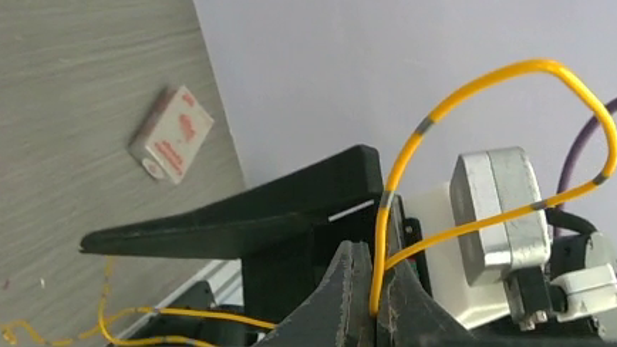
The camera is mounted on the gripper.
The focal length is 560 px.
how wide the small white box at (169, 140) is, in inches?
I'd put it at 2.9 in.
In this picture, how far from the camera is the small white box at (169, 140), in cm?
Depth: 66.5 cm.
